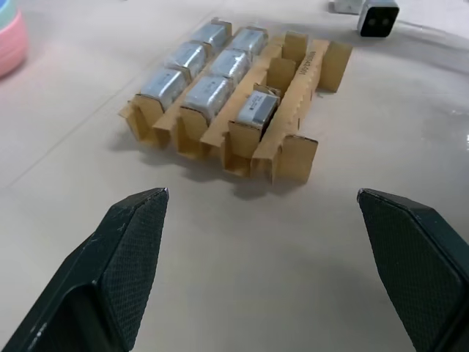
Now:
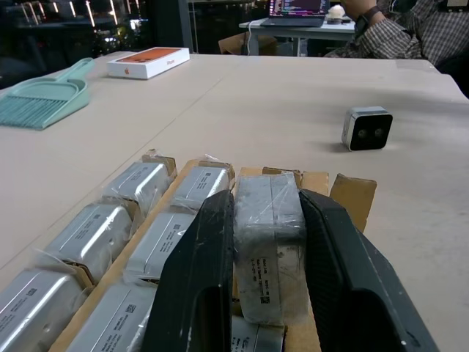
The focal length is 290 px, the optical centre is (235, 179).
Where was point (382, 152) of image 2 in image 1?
[385, 39]
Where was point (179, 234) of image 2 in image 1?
[236, 58]
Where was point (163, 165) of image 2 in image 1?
[224, 26]
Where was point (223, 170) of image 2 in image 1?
[262, 32]
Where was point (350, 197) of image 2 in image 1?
[336, 56]
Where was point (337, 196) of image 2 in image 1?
[328, 55]
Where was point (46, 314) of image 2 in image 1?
[174, 84]
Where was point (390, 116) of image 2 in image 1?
[397, 9]
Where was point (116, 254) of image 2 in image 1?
[200, 70]
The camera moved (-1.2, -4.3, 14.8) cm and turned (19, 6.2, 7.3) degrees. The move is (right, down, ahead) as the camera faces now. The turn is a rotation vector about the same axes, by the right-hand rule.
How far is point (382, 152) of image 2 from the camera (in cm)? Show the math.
Same point in image 1: (385, 39)
Lens distortion: small
Without the rotation = (385, 39) rotated by (-19, -6.2, -7.3) degrees = (324, 135)
Shift in x = 324 - 382 = -58 px
Pixels from centre = 324 - 235 = 89 px
Depth = (focal length * move right - pixels from centre * move ahead) / shift = (290 * (-1.2) - 89 * 14.8) / (-58) = (-348 - 1317.2) / (-58) = -1665.2 / (-58) = 28.7 cm
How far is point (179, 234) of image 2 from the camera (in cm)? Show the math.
Same point in image 1: (236, 58)
Lens distortion: small
Without the rotation = (236, 58) rotated by (-19, -6.2, -7.3) degrees = (197, 163)
Shift in y = 163 - 234 = -71 px
Pixels from centre = 163 - 179 = -16 px
Depth = (focal length * move down - pixels from centre * move ahead) / shift = (290 * (-4.3) - (-16) * 14.8) / (-71) = (-1247 - (-236.8)) / (-71) = -1010.2 / (-71) = 14.2 cm
